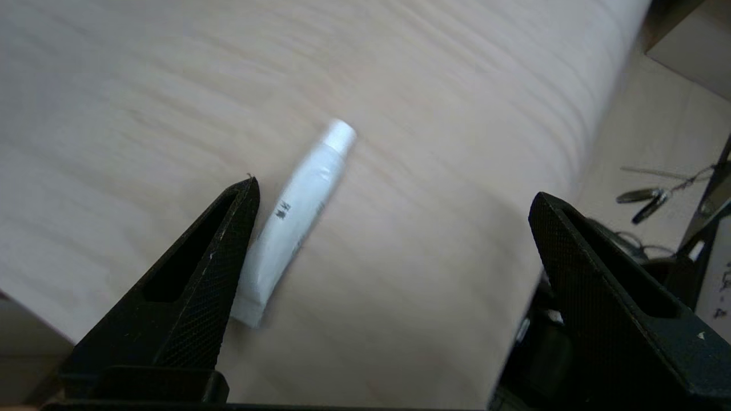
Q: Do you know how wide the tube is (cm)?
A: 1.4 cm
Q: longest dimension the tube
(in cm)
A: 7.7 cm
